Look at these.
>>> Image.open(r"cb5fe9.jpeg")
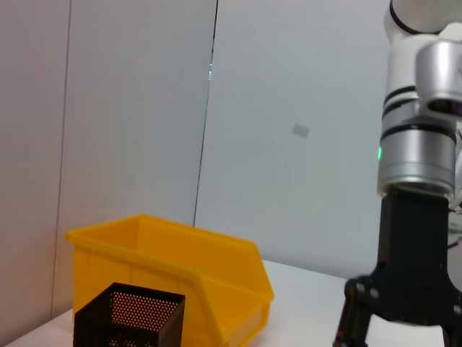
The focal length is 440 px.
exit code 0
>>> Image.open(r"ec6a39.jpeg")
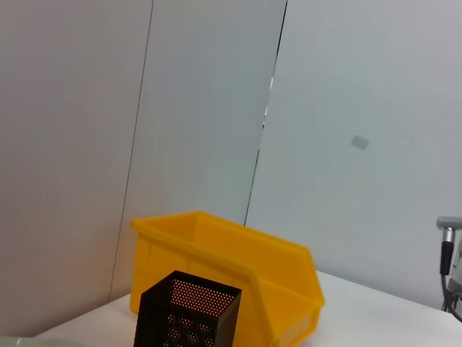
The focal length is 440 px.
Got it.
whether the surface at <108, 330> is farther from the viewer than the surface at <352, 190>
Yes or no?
no
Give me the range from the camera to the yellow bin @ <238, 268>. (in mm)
roughly 461 mm
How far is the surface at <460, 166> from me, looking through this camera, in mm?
roughly 792 mm
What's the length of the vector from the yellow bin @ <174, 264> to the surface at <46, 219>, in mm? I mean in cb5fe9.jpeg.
roughly 183 mm
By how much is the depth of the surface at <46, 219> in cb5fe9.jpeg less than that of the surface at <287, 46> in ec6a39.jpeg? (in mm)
377 mm
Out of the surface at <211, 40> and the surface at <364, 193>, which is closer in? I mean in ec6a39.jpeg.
the surface at <211, 40>
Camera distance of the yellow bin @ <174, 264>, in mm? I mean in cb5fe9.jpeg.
roughly 451 mm
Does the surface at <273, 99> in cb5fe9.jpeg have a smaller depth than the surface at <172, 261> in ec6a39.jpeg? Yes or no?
no
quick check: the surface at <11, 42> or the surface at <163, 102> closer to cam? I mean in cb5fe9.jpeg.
the surface at <11, 42>
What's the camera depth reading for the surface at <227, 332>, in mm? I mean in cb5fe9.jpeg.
roughly 438 mm
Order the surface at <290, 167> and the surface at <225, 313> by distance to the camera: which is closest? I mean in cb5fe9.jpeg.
the surface at <225, 313>
